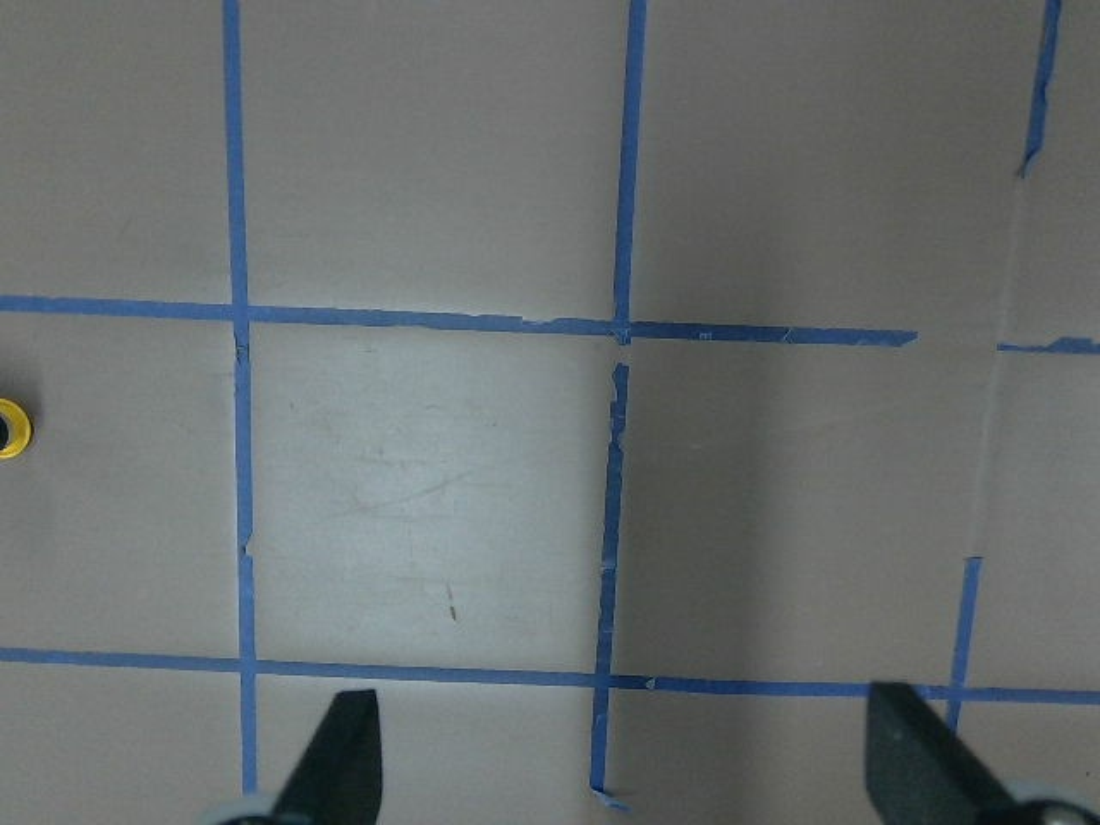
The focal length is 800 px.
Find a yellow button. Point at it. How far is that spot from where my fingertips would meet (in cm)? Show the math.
Where the fingertips would meet: pixel (616, 701), depth ≈ 16.0 cm
Yellow button: pixel (18, 421), depth ≈ 50.4 cm
Ahead = object depth − fingertip depth = 50.4 − 16.0 = 34.4 cm
Right of the fingertips ≈ -35.5 cm
Down from the fingertips ≈ -5.2 cm
Total distance = √(ahead² + right² + down²) = √(34.4² + (-35.5)² + (-5.2)²) = 49.7 cm
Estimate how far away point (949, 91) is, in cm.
47.5
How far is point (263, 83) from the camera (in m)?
0.475
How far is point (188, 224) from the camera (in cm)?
49.0
